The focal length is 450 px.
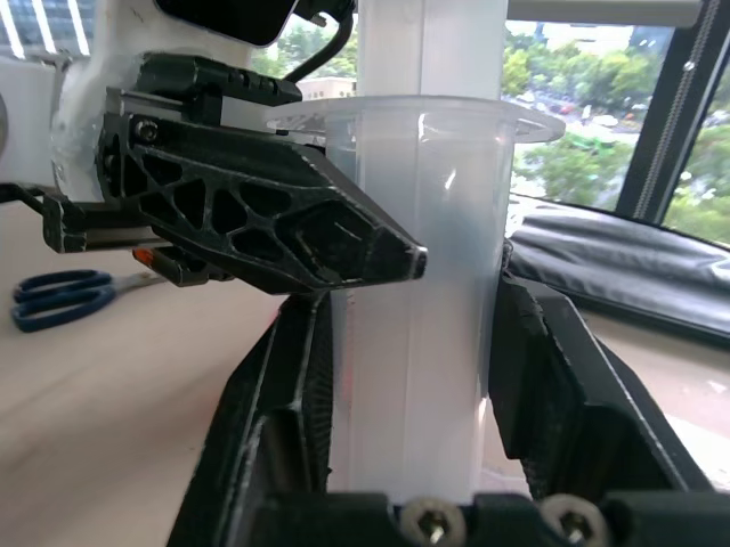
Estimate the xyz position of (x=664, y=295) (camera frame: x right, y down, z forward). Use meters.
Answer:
(0.259, 0.021, 0.378)

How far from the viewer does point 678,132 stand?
2.318 feet

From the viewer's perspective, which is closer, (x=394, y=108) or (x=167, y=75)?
(x=394, y=108)

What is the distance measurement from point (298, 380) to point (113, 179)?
3.54 inches

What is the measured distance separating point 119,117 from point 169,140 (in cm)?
2.6

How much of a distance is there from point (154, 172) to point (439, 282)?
0.228ft

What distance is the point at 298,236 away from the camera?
81mm

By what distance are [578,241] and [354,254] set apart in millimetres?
441

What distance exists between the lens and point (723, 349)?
33.9cm

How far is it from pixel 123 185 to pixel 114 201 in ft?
0.033

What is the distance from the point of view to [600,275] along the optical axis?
1.327 ft

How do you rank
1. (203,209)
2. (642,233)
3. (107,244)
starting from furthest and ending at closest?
(642,233) → (107,244) → (203,209)

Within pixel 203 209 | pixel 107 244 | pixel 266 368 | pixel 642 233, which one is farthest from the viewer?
pixel 642 233

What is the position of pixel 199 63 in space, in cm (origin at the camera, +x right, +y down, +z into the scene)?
(-4.5, -5.8, 12.4)

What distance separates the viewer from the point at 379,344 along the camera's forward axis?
0.287ft

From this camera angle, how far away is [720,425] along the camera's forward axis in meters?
0.277

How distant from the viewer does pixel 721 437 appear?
27.0 centimetres

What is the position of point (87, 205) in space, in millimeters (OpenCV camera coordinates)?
(-69, -17, 113)

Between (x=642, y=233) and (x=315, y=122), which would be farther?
(x=642, y=233)

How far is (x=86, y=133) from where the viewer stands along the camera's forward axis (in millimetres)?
127

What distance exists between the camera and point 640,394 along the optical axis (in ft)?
0.206

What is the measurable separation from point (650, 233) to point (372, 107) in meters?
0.482

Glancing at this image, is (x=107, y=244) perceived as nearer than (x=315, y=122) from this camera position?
No
